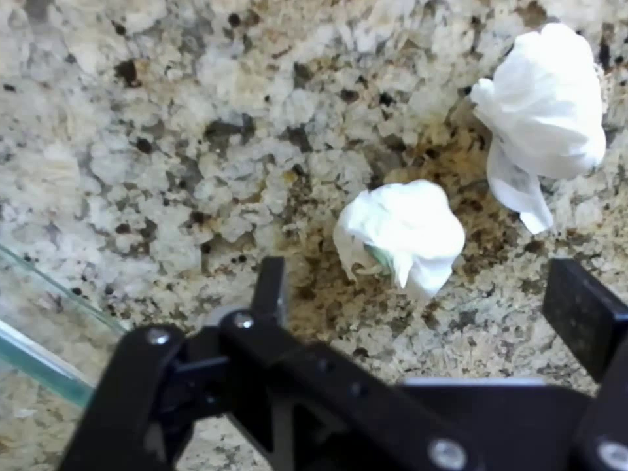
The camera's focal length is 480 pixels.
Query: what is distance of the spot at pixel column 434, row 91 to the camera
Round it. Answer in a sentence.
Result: The depth of the spot at pixel column 434, row 91 is 0.20m.
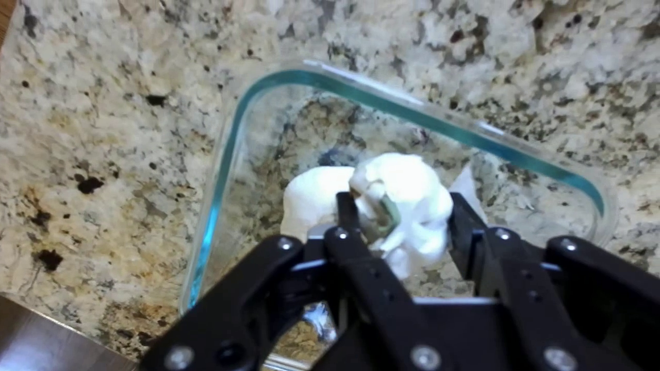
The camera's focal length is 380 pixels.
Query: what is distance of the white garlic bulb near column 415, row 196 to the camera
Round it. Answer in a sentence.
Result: The depth of the white garlic bulb near column 415, row 196 is 0.14m.
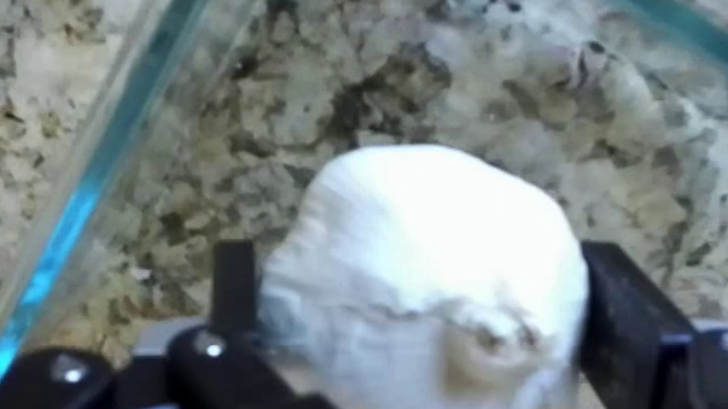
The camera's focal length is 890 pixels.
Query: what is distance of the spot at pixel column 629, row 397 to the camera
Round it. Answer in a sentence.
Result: The depth of the spot at pixel column 629, row 397 is 0.15m.
